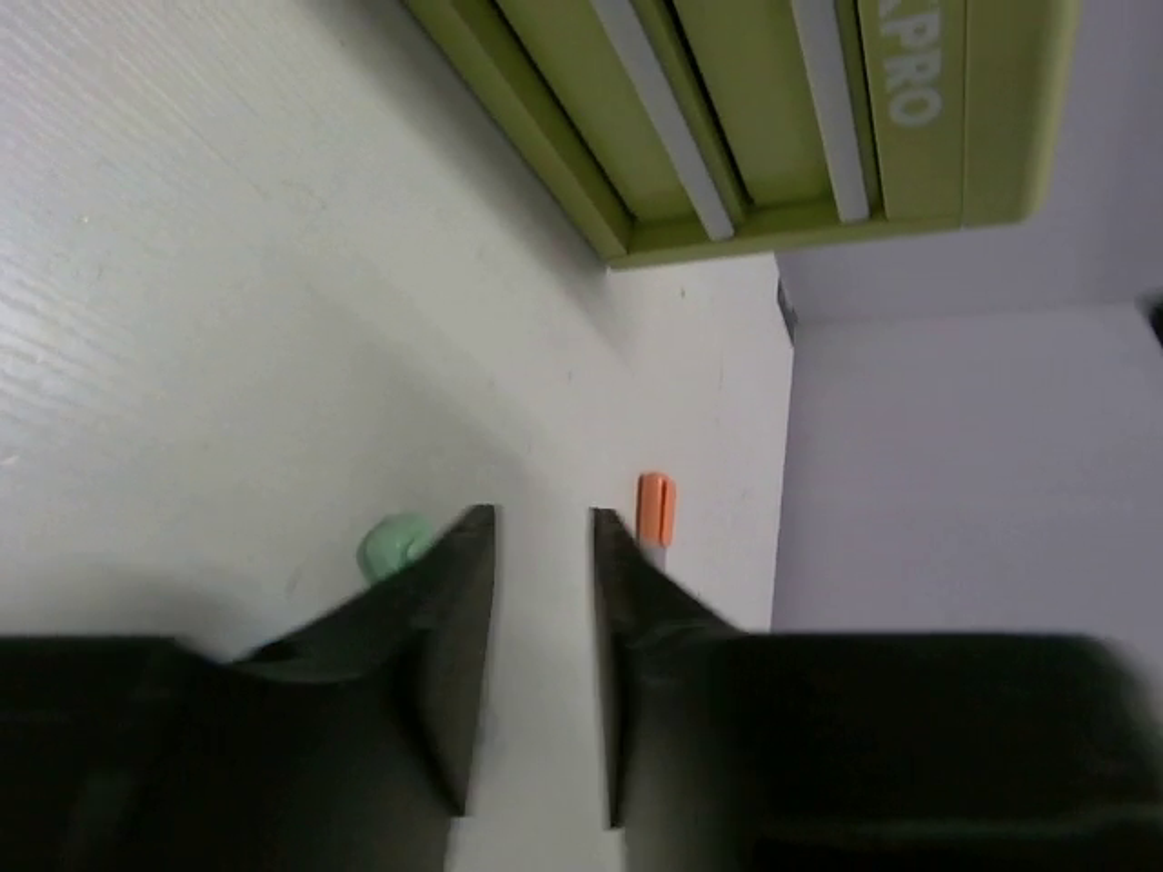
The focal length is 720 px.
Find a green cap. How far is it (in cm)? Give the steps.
Position in the image: (391, 547)
Endpoints: (358, 567), (428, 520)
Apparent size = √((428 - 358)² + (567 - 520)²) = 84 px
Physical size ≈ 2.7 cm
Distance from the camera = focal length · physical size / apparent size = 720 · 2.7 / 84 = 23.1 cm
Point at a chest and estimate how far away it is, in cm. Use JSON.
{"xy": [782, 109], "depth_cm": 28.7}
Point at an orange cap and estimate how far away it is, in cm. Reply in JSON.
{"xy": [655, 511], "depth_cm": 43.7}
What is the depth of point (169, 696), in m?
0.035
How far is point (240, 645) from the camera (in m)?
0.193
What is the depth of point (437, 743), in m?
0.084
